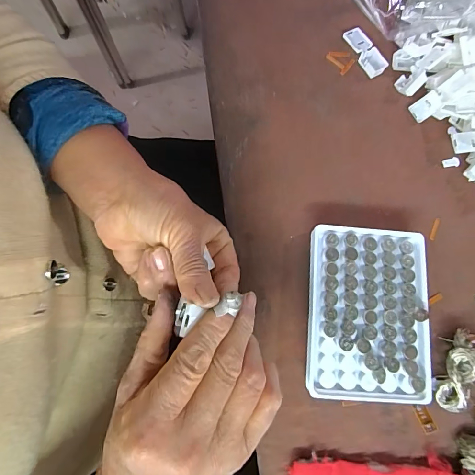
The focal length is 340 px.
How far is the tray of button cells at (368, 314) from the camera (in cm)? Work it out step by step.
Endpoints: (368, 228), (368, 402)
True size ≈ 14.3 cm
Apparent size = 402 − 228 = 174 px
Depth = focal length × true size / apparent size = 340 × 14.3 / 174 = 27.9 cm
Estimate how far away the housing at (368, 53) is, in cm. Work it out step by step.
Endpoints: (347, 30), (382, 74)
True size ≈ 5.7 cm
Apparent size = √((382 − 347)² + (74 − 30)²) = 56 px
Depth = focal length × true size / apparent size = 340 × 5.7 / 56 = 34.6 cm
